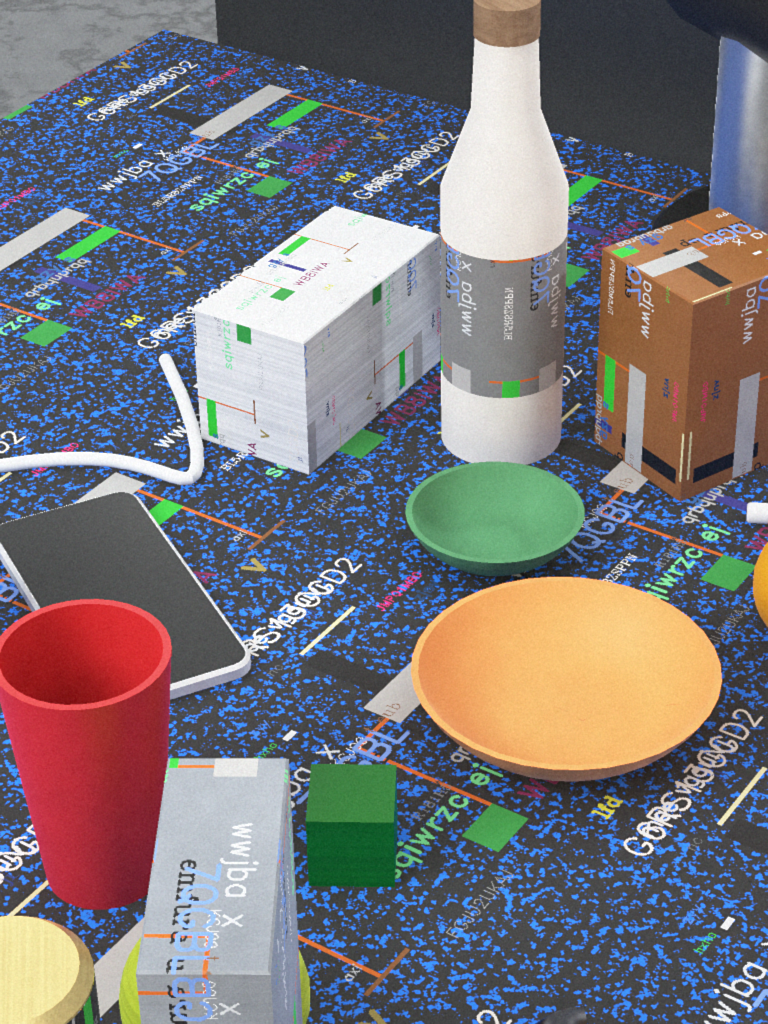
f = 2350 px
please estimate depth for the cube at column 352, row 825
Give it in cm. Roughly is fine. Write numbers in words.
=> Eighty-nine centimetres.
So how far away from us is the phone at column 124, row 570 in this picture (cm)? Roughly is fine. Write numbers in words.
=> One hundred seven centimetres.
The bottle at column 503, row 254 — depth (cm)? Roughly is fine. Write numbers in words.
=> One hundred nine centimetres.
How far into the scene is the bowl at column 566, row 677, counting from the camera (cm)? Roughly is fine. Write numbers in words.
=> One hundred one centimetres.
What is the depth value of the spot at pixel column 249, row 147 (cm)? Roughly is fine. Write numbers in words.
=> One hundred forty-five centimetres.
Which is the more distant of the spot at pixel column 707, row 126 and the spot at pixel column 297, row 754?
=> The spot at pixel column 707, row 126.
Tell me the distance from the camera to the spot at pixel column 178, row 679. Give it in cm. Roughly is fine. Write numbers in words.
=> One hundred one centimetres.
